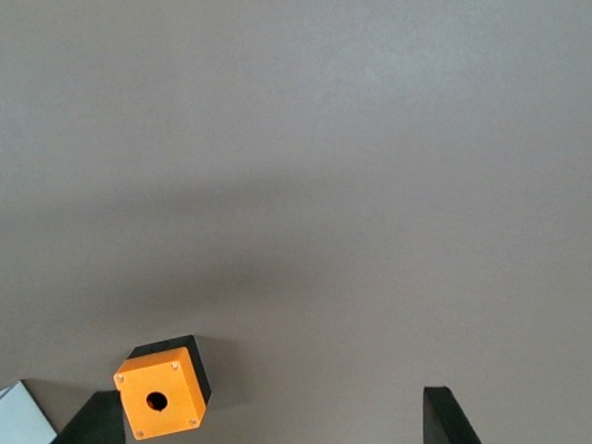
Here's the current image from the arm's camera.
the orange box located at (162, 384) along-axis offset from fingertips (inches)	13
the orange box located at (162, 384) L/R of the gripper	left
